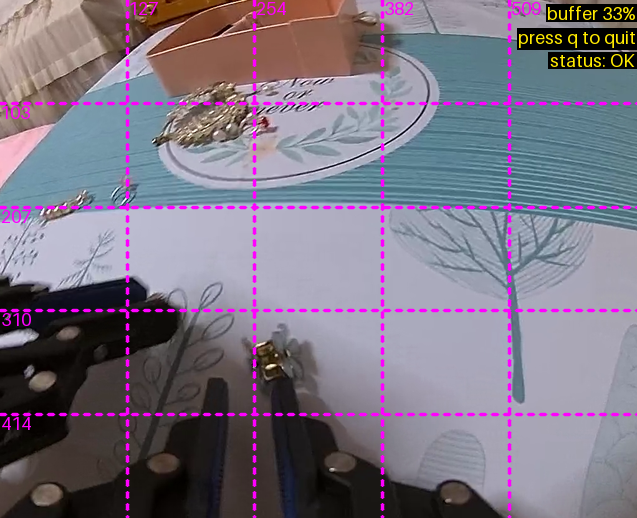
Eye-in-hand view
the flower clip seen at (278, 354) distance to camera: 130 mm
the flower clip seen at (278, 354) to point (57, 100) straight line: 1673 mm
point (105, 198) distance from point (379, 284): 192 mm
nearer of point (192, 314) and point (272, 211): point (192, 314)
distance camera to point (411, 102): 226 mm
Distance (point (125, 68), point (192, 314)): 441 mm
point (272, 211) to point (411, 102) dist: 121 mm
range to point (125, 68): 424 mm
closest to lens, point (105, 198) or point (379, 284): point (379, 284)
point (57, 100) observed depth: 1222 mm
